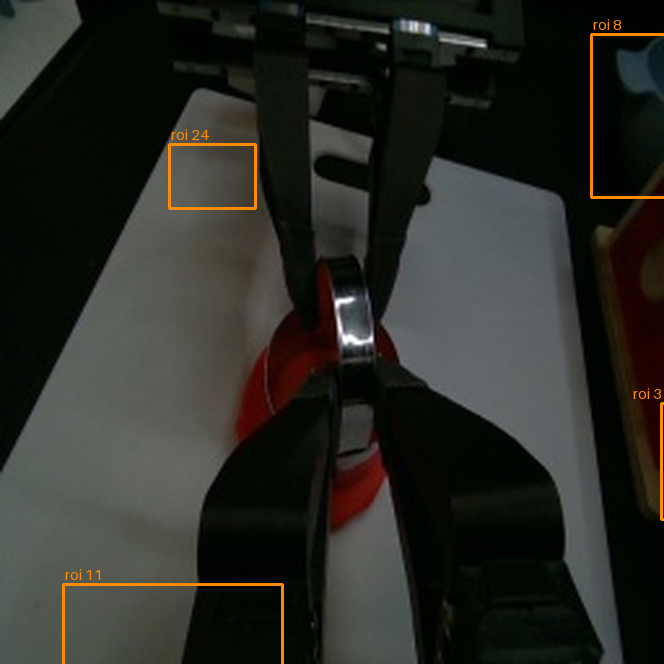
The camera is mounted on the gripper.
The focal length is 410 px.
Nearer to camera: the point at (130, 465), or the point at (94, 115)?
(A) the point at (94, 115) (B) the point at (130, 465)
B
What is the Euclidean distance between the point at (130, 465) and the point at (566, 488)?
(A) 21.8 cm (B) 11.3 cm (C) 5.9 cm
A
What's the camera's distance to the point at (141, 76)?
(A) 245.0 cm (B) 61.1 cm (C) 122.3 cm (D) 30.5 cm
D
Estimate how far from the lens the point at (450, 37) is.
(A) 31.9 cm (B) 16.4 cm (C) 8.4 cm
B
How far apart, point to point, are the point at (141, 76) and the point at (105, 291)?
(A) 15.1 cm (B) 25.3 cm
A
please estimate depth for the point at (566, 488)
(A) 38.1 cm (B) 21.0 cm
B
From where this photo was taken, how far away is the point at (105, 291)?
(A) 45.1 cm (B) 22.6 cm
B
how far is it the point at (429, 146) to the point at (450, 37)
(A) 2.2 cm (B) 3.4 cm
B
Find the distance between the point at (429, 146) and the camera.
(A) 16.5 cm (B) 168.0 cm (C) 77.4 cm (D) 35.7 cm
A
